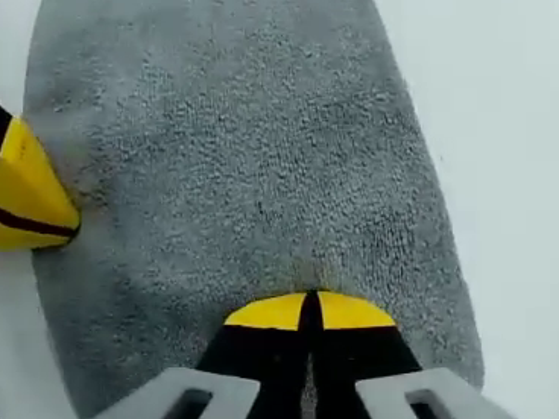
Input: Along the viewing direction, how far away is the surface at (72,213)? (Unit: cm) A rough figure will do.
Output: 11 centimeters
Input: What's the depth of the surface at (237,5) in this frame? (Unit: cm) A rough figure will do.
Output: 14 centimeters
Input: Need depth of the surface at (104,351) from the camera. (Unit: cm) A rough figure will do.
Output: 11 centimeters
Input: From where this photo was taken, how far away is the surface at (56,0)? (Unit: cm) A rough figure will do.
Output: 12 centimeters
